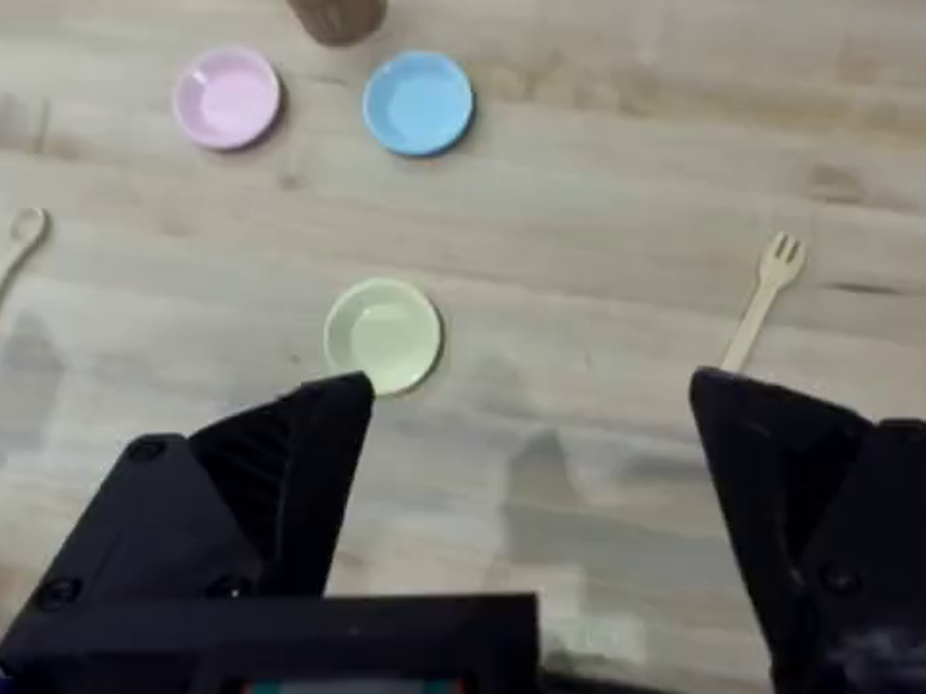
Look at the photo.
### Give me the width of the pink plate, please. Roughly is fine.
8 cm

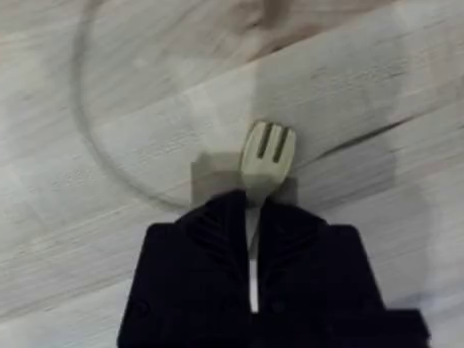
### Give me the width of the wooden fork, please. Roughly is fine.
3 cm

